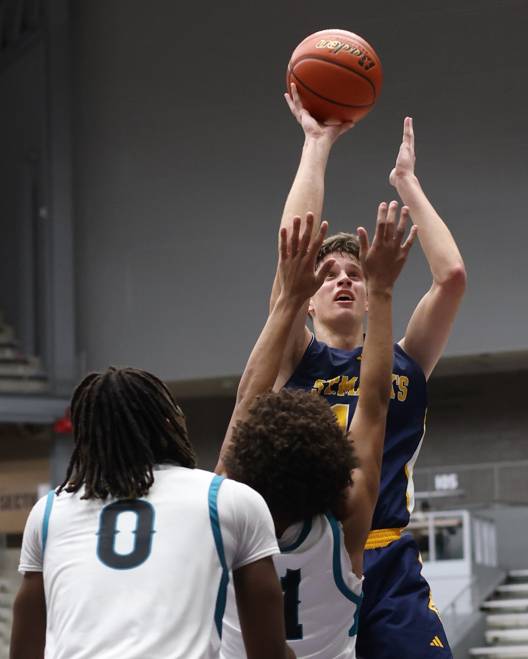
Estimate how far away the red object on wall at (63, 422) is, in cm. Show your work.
Opposite edges: (69, 406), (69, 434)
True span: about 36.4 cm
Apparent span = 434 - 406 = 28 px
Focal length: about 1710 px
Depth = focal length * true span / apparent span = 1710 * 36.4 / 28 = 2223.0 cm
